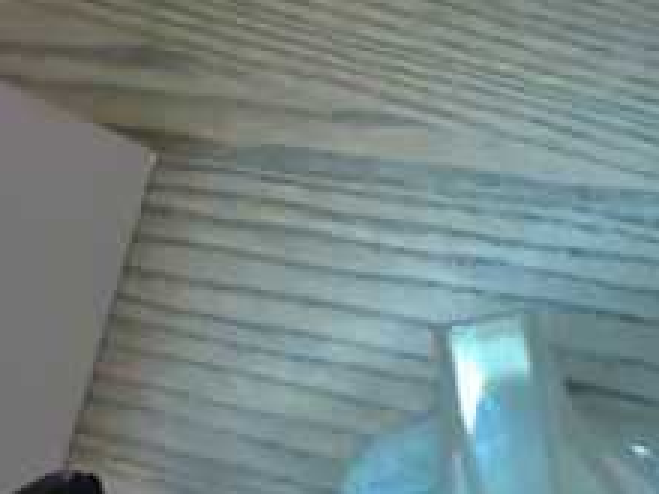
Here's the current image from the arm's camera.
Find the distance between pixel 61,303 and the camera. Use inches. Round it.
About 11 inches

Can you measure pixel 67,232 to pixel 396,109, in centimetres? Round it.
About 10 centimetres

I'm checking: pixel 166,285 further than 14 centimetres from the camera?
Yes

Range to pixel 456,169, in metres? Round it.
About 0.28 metres

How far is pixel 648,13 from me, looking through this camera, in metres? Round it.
About 0.27 metres

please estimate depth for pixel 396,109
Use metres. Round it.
About 0.29 metres

